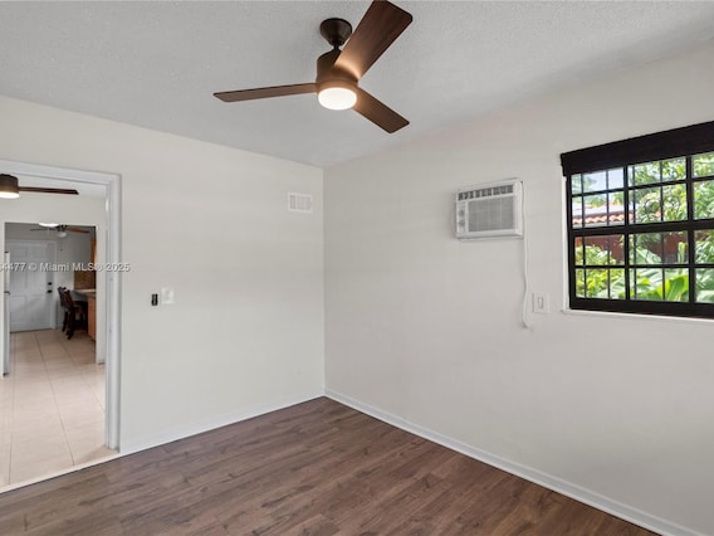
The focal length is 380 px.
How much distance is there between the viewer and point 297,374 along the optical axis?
3.98m

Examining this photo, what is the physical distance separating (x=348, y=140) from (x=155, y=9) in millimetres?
1828

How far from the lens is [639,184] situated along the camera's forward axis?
2104 millimetres

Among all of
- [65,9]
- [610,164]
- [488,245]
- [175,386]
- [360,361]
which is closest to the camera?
[65,9]

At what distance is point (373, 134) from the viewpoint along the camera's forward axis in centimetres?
314

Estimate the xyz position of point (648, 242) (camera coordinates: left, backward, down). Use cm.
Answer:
(-167, -209, -15)

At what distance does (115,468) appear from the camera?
2.73 m

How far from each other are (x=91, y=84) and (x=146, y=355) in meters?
1.95

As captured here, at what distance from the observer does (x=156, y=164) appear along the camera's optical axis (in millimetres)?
3114

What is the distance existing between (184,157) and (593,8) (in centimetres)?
300

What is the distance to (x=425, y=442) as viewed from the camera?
3.05 metres

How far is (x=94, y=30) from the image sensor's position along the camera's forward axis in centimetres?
183

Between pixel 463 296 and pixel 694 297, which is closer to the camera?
pixel 694 297

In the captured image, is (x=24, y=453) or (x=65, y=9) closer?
(x=65, y=9)

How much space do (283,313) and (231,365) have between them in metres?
0.69

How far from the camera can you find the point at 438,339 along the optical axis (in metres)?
3.05

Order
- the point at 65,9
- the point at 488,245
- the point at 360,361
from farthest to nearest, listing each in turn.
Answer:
the point at 360,361 → the point at 488,245 → the point at 65,9

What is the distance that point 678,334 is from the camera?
6.23 ft

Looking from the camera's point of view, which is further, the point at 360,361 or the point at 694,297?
the point at 360,361

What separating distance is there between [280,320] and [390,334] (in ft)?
3.81

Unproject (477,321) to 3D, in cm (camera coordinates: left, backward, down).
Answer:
(-91, -278, 40)

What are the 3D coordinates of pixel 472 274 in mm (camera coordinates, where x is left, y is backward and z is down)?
(-878, -2818, 53)

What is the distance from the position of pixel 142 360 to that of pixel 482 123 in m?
3.20
